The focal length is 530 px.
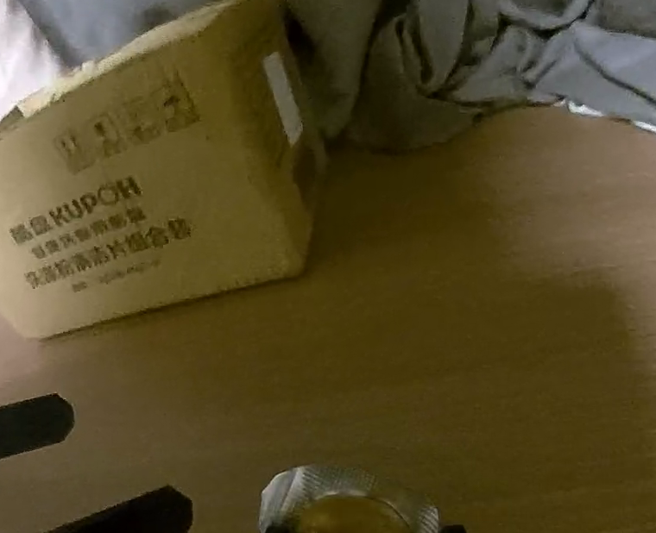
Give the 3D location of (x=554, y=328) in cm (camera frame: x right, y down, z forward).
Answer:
(10.1, 2.4, 22.4)

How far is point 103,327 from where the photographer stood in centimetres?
34.2

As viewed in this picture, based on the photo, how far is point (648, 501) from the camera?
0.150m

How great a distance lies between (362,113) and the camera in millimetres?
382

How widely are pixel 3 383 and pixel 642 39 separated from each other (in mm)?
545

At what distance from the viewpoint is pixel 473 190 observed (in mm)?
326

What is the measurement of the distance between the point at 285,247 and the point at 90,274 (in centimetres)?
12.6

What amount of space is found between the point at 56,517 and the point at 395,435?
0.179 metres

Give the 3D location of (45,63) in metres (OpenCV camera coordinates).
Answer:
(-0.243, -0.191, 0.401)

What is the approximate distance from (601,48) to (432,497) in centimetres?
35.6

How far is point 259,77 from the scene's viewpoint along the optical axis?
0.929 ft

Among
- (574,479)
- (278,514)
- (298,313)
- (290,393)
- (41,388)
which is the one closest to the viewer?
(278,514)

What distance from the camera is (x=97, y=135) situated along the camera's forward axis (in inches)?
9.78

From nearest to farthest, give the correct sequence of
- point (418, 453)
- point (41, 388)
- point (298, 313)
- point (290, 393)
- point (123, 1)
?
point (418, 453) < point (290, 393) < point (298, 313) < point (41, 388) < point (123, 1)

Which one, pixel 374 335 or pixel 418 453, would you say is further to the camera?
pixel 374 335

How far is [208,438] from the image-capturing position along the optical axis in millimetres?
236

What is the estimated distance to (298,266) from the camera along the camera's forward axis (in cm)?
30.2

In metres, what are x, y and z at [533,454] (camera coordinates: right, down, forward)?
(0.077, 0.068, 0.180)

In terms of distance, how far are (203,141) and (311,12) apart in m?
0.143

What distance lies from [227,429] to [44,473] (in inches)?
4.76

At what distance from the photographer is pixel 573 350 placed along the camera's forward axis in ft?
0.691

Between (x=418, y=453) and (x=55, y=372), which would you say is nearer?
(x=418, y=453)

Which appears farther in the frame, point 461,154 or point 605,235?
point 461,154
